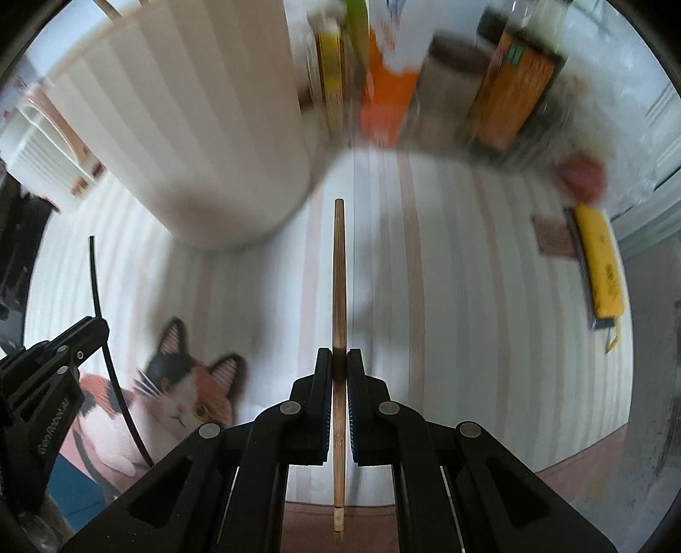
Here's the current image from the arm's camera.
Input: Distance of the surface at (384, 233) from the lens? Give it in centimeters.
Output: 24.1
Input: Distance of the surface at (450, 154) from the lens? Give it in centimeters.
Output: 25.9
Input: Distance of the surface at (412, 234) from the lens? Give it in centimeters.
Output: 24.1
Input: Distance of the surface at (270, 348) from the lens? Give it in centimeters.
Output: 21.5
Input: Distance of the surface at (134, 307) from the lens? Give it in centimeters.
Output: 22.0
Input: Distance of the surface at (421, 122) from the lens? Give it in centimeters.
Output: 21.9
